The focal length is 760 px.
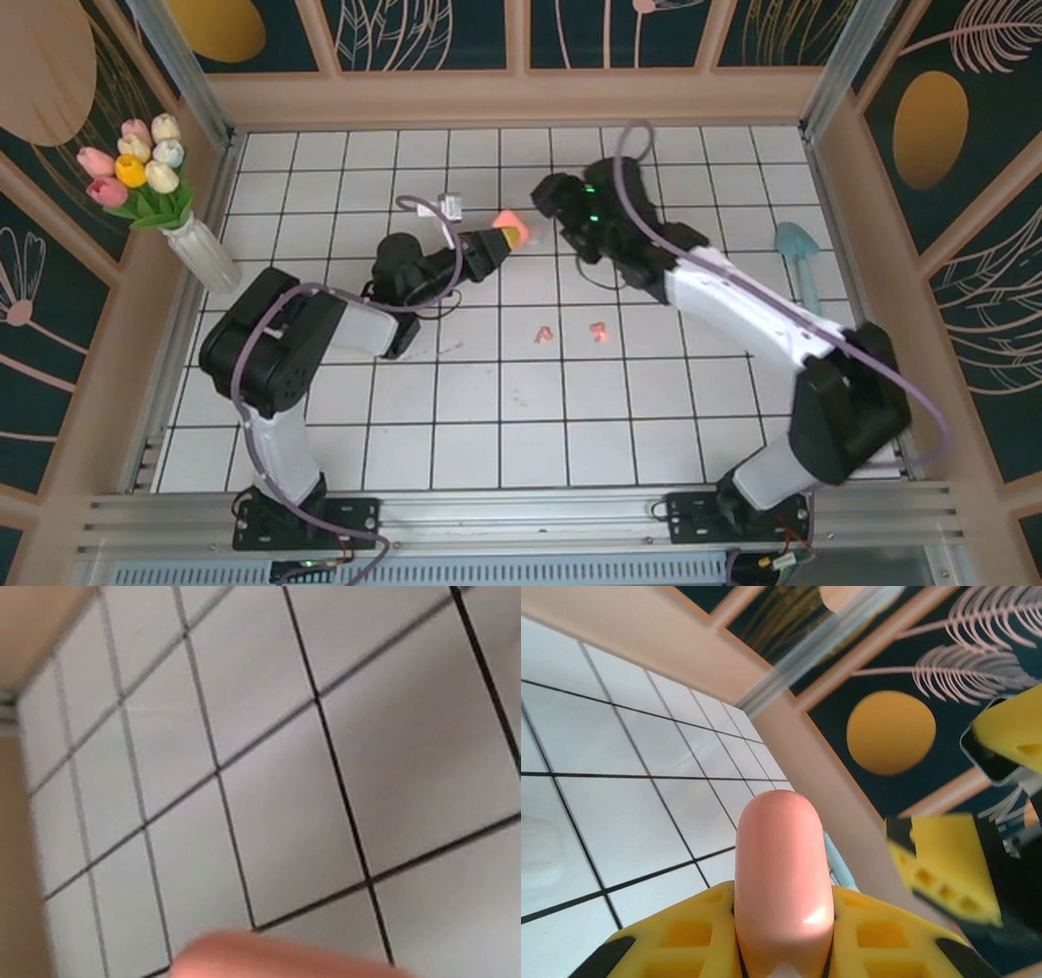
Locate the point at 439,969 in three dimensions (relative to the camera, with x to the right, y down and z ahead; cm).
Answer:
(7.9, 8.2, 33.6)

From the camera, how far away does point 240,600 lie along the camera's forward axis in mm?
456

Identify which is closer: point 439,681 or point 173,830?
point 439,681

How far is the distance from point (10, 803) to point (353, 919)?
50.6cm

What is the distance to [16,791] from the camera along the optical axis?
77.6 centimetres

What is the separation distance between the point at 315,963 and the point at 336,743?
9.54 inches

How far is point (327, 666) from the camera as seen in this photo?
0.394m

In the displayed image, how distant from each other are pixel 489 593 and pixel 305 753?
0.134 meters

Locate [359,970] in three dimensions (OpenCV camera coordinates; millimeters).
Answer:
(20, 37, 152)

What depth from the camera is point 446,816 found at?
332 millimetres

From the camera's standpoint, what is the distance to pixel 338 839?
388mm

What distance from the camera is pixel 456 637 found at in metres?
0.327

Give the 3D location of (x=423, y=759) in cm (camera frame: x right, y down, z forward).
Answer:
(7.4, -1.1, 34.3)

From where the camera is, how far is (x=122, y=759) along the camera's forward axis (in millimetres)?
576

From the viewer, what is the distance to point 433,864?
0.338 meters

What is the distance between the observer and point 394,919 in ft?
1.171

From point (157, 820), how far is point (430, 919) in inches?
9.73

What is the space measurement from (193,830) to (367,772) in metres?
0.161

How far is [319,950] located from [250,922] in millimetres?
295
